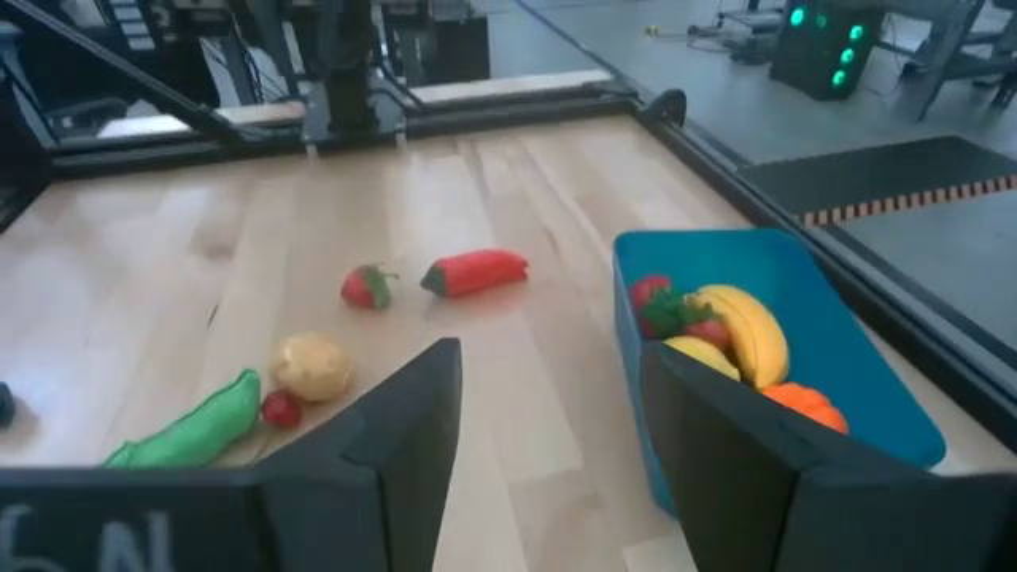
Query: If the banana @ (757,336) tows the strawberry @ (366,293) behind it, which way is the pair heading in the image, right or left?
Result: Right.
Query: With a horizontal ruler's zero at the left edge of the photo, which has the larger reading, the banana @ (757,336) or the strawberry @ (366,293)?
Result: The banana.
